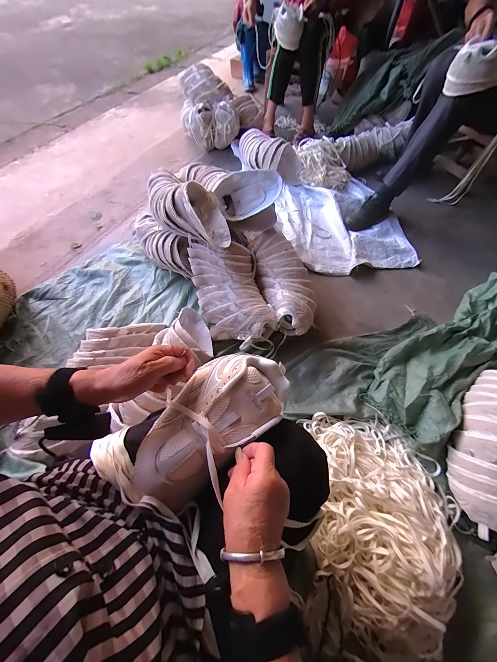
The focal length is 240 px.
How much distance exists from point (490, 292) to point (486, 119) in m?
0.934

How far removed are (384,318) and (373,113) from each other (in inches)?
55.23

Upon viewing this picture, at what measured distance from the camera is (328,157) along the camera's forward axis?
1317 millimetres

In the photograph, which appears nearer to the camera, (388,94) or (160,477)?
(160,477)

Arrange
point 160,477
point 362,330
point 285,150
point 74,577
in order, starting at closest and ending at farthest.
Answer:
1. point 74,577
2. point 160,477
3. point 362,330
4. point 285,150

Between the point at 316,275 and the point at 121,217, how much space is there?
109.2 centimetres

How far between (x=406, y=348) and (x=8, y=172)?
2319 mm

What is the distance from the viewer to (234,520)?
0.815 ft

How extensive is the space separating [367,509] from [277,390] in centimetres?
43.9

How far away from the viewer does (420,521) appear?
53.8cm

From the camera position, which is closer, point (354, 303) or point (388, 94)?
point (354, 303)

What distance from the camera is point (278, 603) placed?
0.214 meters

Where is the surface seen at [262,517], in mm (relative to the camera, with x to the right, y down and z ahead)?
(14, 186, 243)

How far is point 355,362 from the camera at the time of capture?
818 millimetres

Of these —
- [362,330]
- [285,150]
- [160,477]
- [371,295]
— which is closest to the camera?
[160,477]

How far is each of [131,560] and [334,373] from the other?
0.707 meters

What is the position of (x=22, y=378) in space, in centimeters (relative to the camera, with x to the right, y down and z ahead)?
(-26.0, 5.5, 28.1)

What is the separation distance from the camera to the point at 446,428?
2.132ft

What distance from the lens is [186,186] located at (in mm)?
741

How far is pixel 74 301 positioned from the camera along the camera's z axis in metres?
0.965

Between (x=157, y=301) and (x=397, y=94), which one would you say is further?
(x=397, y=94)

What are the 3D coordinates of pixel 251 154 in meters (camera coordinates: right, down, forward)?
(0.014, -0.968, 1.340)

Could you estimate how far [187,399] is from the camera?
0.365 m
